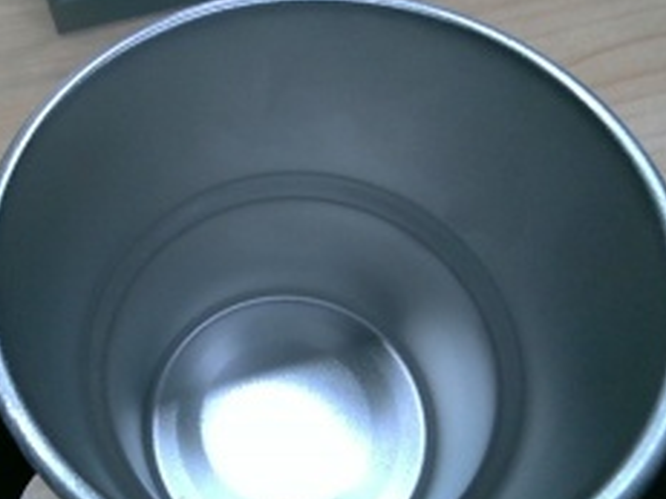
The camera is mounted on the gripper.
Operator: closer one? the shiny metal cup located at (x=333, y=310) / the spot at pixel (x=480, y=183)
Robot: the spot at pixel (x=480, y=183)
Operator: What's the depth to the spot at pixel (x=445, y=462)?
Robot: 106 mm
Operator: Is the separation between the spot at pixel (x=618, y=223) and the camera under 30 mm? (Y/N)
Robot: N
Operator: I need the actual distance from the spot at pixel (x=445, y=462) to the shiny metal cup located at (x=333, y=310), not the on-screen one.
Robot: 41 mm
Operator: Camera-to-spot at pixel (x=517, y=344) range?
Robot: 94 mm
